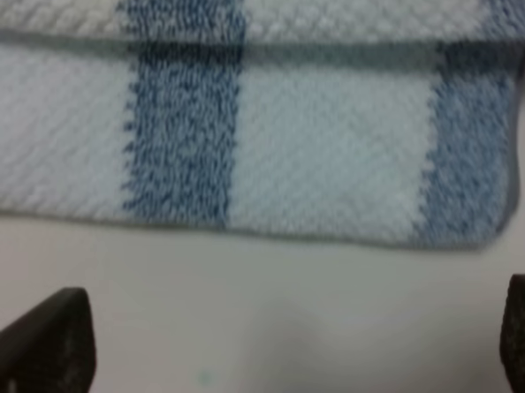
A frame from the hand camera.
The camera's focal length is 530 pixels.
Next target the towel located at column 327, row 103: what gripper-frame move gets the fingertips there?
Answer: 17 millimeters to the right, then 15 millimeters up, then 140 millimeters forward
